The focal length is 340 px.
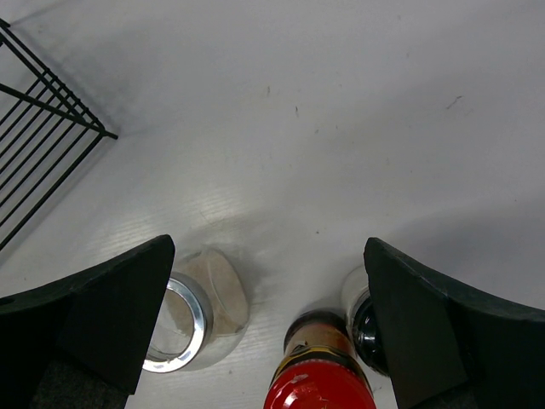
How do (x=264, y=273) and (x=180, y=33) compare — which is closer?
(x=264, y=273)

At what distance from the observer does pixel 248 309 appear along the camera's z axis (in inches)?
12.81

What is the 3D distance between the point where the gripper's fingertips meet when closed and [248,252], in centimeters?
18.3

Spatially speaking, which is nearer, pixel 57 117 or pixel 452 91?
pixel 452 91

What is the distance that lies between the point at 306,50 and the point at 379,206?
17.0 cm

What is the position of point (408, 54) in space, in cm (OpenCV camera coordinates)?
(12.4, -14.4, 32.2)

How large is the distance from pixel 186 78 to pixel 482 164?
30.1cm

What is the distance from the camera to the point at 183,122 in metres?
0.34

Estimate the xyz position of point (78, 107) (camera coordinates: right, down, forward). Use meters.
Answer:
(-0.217, -0.103, 0.358)

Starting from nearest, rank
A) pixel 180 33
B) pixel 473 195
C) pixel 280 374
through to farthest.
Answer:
pixel 280 374, pixel 473 195, pixel 180 33

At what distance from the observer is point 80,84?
35.9 centimetres

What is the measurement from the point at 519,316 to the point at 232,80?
0.33m

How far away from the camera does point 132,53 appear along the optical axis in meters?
0.35

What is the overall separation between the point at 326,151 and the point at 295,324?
0.538 ft

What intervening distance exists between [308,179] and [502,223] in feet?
0.60

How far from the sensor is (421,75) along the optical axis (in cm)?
31.9

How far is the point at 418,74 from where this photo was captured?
319 millimetres

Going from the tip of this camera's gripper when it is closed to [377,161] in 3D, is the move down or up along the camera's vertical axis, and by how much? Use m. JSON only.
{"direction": "up", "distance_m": 0.058}

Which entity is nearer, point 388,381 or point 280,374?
point 280,374

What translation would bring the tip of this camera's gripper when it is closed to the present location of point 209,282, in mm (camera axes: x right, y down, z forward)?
(-50, 44, 114)

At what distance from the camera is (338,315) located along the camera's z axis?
0.31 m

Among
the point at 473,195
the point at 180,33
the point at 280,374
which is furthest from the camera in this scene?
the point at 180,33

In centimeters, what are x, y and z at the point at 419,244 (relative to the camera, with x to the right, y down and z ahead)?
(13.0, 3.8, 31.1)

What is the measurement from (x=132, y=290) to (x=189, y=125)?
258 mm

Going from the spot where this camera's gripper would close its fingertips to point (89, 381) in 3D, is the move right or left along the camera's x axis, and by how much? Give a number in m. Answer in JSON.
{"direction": "left", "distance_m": 0.045}

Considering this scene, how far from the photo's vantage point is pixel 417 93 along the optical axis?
31.8cm

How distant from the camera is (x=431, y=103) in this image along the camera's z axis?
0.32 metres
